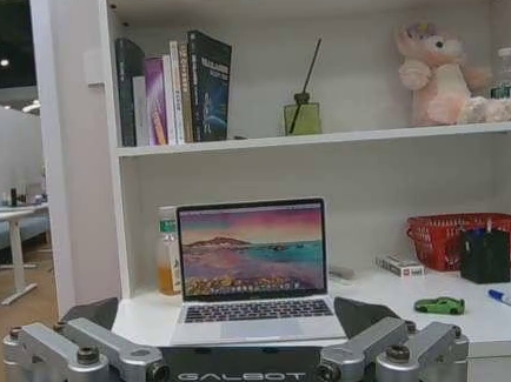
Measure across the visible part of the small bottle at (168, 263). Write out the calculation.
Actual span: about 19.6 cm
Edge pixels: (166, 207), (170, 294)
Span in the image = sqrt((170 - 166)^2 + (294 - 207)^2) = 87 px
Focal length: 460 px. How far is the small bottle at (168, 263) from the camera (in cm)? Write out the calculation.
Depth = focal length * actual span / span in the image = 460 * 19.6 / 87 = 103.6 cm
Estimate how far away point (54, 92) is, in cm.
123.7
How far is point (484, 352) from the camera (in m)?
0.683
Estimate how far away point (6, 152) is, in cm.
622.7
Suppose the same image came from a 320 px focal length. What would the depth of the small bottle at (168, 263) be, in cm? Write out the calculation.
Depth = focal length * actual span / span in the image = 320 * 19.6 / 87 = 72.1 cm
